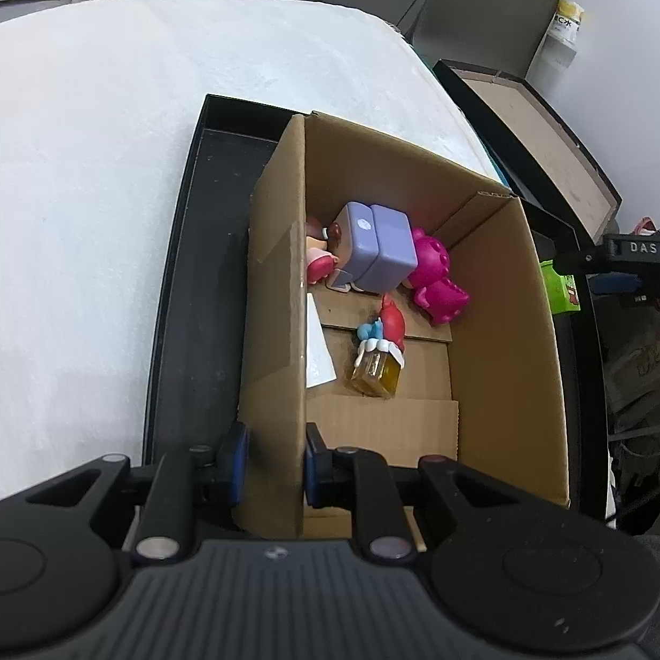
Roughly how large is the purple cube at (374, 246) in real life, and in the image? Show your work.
Physical span ≈ 5.9 cm
Endpoints: (369, 293), (380, 205)
Span in the image = sqrt((380 - 369)^2 + (293 - 205)^2) = 89 px
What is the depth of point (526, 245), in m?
0.214
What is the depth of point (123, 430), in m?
0.209
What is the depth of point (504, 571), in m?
0.049
